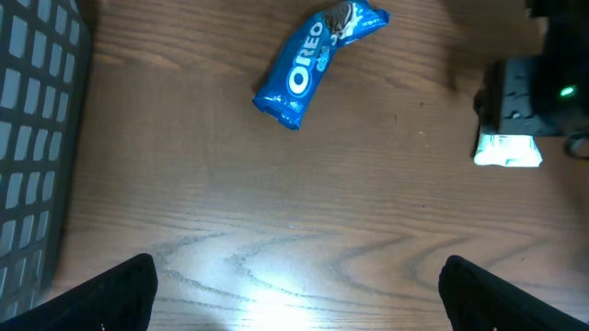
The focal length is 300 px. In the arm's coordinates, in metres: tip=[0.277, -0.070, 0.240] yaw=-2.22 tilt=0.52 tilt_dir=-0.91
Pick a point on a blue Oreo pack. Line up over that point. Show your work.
Blue Oreo pack: at (338, 26)
Going straight down, the gripper lands at: (262, 203)
Gap right in the image: about 0.074 m
Gap up in the image: about 0.192 m
Image right, in the arm's axes = (cos(yaw), sin(yaw)) = (cos(-2.22), sin(-2.22)) = (-0.605, -0.797)
Image up, in the arm's axes = (-sin(yaw), cos(yaw)) = (0.797, -0.605)
Move = gap right * image right + gap up * image up = 0.074 * (-0.605, -0.797) + 0.192 * (0.797, -0.605) = (0.108, -0.175) m
Target = tip + move = (0.277, -0.070) + (0.108, -0.175) = (0.385, -0.245) m
Length of the move = sqrt(0.108^2 + (-0.175)^2) = 0.206 m
Lined up before the move (within 0.02 m)? 0.206 >= 0.02, so no
